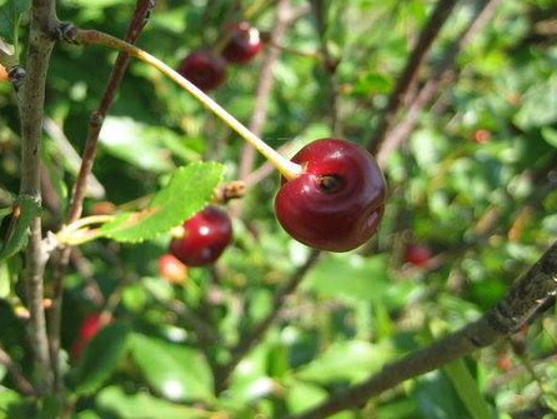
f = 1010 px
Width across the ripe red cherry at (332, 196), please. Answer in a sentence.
The physical width of the ripe red cherry at (332, 196) comes out to 1.7 cm.
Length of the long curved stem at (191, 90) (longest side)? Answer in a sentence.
In the real world, the longest dimension of the long curved stem at (191, 90) is about 4.1 cm.
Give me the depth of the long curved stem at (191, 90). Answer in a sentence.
The scene depth at the long curved stem at (191, 90) is 15.0 cm.
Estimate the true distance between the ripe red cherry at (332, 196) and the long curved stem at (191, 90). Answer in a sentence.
The ripe red cherry at (332, 196) and the long curved stem at (191, 90) are 2.8 cm apart.
